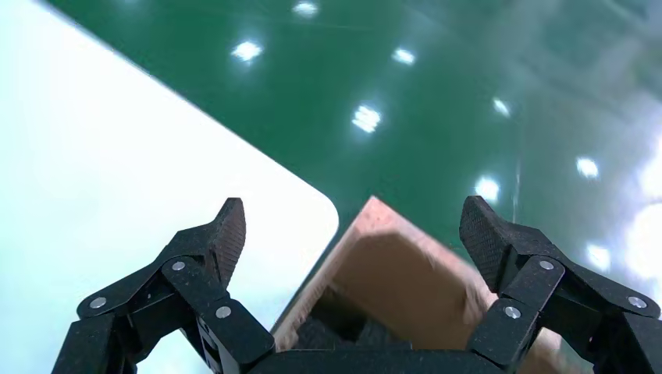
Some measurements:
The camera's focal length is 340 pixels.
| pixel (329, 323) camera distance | 38.9 cm |
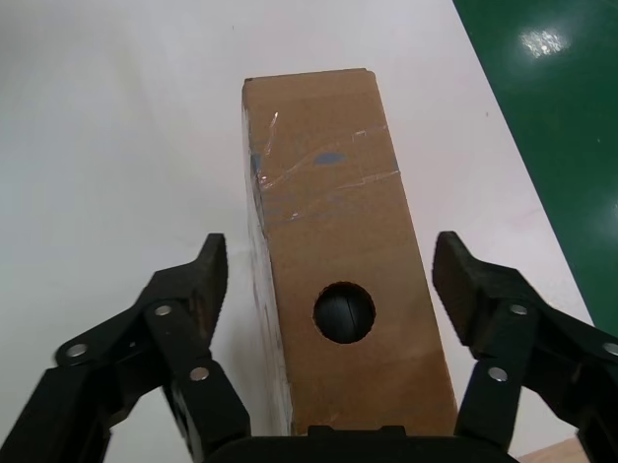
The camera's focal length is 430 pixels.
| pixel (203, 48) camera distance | 41.6 cm |
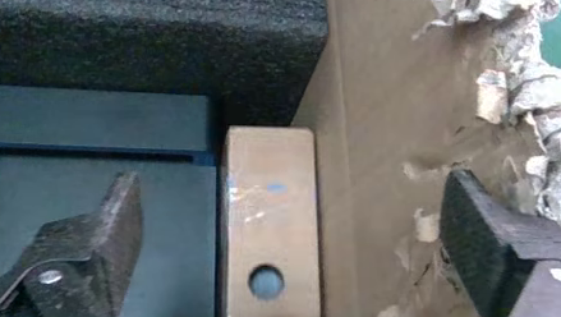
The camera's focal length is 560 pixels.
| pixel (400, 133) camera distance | 21.8 cm |
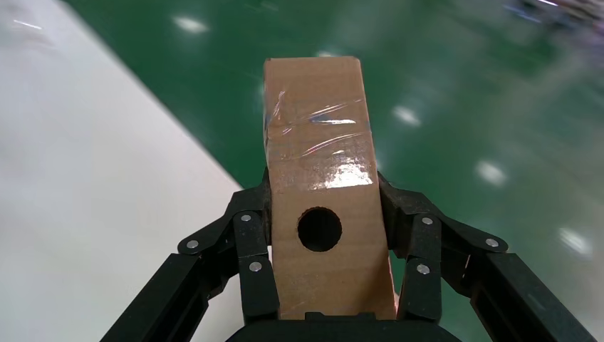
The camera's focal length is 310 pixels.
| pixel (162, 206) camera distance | 63.3 cm |
